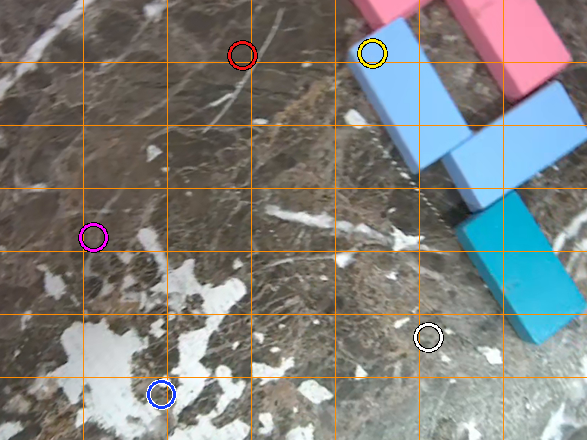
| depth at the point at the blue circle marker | 23.5cm. |
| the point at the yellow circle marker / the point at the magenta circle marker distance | 14.9cm. |
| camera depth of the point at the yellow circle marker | 23.4cm. |
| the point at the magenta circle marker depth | 24.1cm. |
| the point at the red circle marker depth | 24.9cm. |
